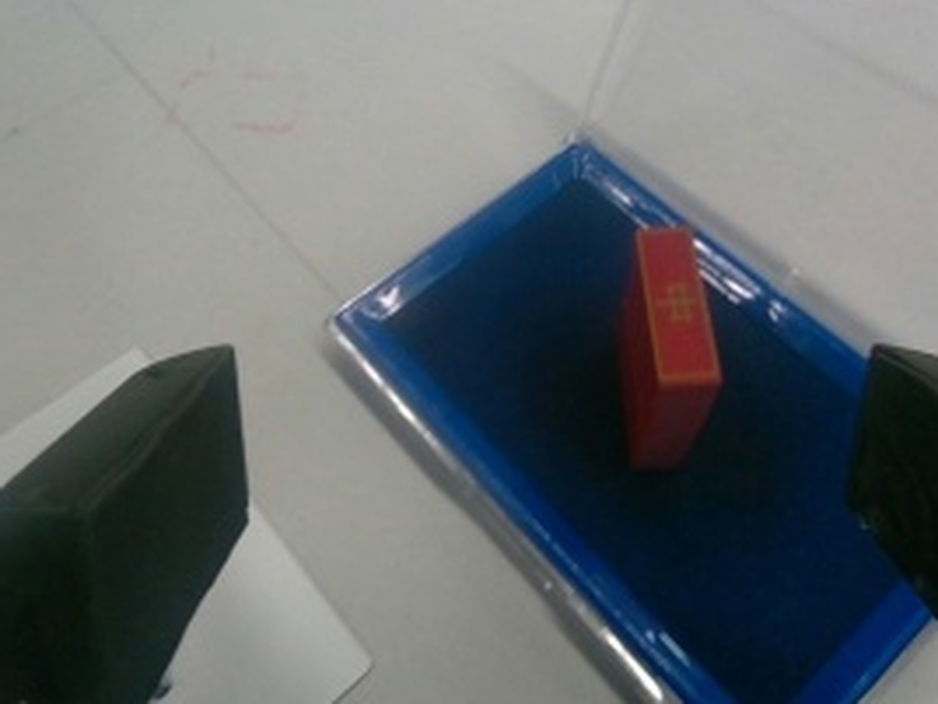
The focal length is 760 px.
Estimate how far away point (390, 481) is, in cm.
18.0
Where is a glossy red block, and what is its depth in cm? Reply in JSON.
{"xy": [666, 344], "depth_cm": 12.8}
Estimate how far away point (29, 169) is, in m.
0.24
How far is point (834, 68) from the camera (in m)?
0.23
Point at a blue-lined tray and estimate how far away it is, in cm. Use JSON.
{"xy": [561, 502], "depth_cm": 15.8}
